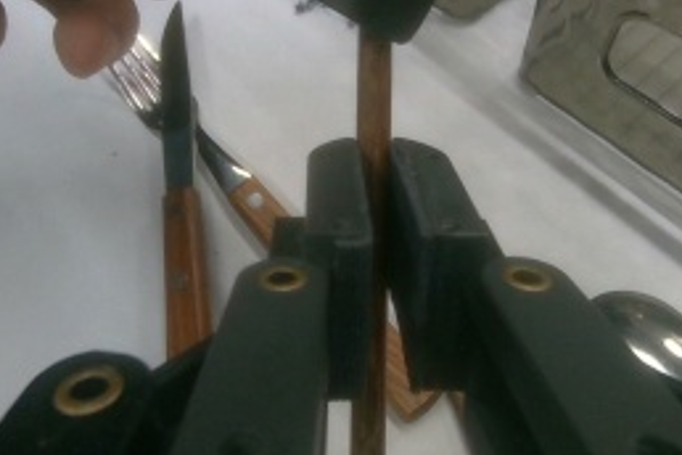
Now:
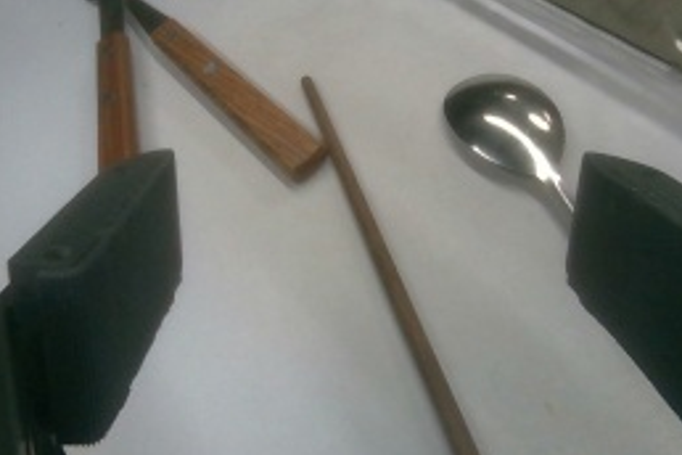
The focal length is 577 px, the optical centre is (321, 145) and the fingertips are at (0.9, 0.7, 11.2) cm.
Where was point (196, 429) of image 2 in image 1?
out of view
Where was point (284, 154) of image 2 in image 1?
[395, 399]
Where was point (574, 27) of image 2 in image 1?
out of view
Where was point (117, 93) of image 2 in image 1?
[188, 274]
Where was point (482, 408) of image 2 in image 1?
out of view
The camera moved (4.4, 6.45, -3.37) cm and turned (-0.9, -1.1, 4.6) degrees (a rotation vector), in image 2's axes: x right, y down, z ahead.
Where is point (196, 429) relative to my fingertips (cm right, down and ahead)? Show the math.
Match in image 1: out of view, so can't triangulate
Depth by eye ≈ 16.6 cm
Right of the camera = (x - centre x) · depth / focal length = (196 - 321) · 16.6 / 577 = -3.6 cm
Down from the camera = (y - centre y) · depth / focal length = (429 - 145) · 16.6 / 577 = 8.2 cm
From the fingertips = (right, down, depth) - fingertips = (-3.6, 8.2, 16.6) - (0.9, 0.7, 11.2) = (-4.5, 7.5, 5.4) cm
Would the fingertips close on that exact spot? no
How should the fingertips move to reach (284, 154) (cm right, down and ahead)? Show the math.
Match in image 1: (395, 399)
Lens distortion: small
Without the rotation = (395, 399) rotated by (0.9, 1.1, -4.6) degrees = (425, 382)
Shift in y = 382 - 154 = 228 px
Pixels from centre = 382 - 145 = 237 px
Depth = (focal length · move down - pixels from centre · move ahead) / shift = (577 · 6.45 - 237 · (-3.37)) / 228 = (3721.65 - (-798.69)) / 228 = 4520.34 / 228 = 19.8 cm
Right of the camera = (x - centre x) · depth / focal length = (284 - 321) · 19.8 / 577 = -1.3 cm
Down from the camera = (y - centre y) · depth / focal length = (154 - 145) · 19.8 / 577 = 0.3 cm
From the fingertips = (right, down, depth) - fingertips = (-1.3, 0.3, 19.8) - (0.9, 0.7, 11.2) = (-2.2, -0.4, 8.6) cm
Would the fingertips close on that exact spot? no
